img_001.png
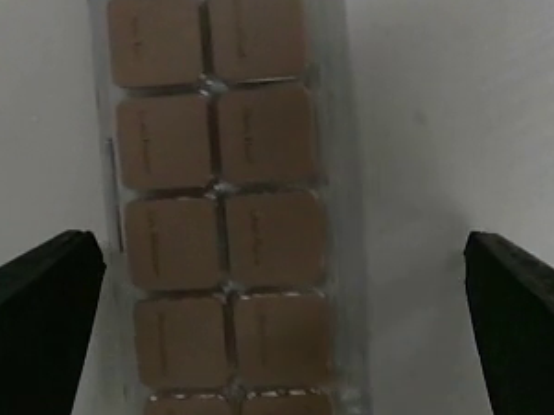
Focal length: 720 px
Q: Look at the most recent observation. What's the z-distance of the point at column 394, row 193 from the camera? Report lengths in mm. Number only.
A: 156
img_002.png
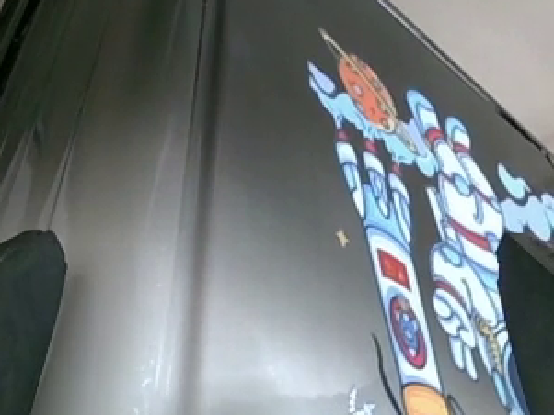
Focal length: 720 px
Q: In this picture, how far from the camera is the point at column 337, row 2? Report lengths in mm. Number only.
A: 322
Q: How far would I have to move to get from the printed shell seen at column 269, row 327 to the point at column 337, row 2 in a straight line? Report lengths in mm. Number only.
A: 192
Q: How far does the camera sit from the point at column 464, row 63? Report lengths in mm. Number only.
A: 614
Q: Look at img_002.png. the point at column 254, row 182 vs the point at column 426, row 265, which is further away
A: point at column 426, row 265
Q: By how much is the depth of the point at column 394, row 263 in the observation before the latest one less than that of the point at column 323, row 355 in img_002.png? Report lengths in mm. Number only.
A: 33
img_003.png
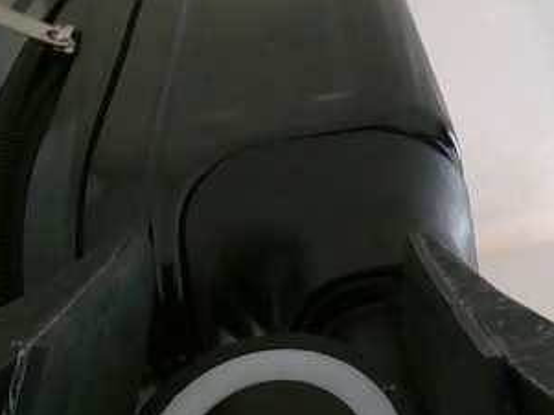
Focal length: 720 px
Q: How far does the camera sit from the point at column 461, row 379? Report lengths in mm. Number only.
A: 97
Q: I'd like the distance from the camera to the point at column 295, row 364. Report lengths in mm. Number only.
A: 128
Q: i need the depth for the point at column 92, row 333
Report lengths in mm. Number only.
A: 106
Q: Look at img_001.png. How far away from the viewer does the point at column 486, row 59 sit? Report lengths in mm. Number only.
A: 150
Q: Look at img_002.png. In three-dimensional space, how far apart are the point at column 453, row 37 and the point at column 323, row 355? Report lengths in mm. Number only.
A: 441
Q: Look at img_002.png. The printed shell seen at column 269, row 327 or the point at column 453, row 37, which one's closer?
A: printed shell seen at column 269, row 327
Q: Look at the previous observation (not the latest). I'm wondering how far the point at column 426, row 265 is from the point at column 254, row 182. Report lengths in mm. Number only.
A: 88
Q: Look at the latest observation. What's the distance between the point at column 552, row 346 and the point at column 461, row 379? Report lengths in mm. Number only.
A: 16
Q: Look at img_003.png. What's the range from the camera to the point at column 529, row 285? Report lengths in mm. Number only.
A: 966
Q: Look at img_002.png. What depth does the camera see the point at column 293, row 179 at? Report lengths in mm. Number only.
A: 219
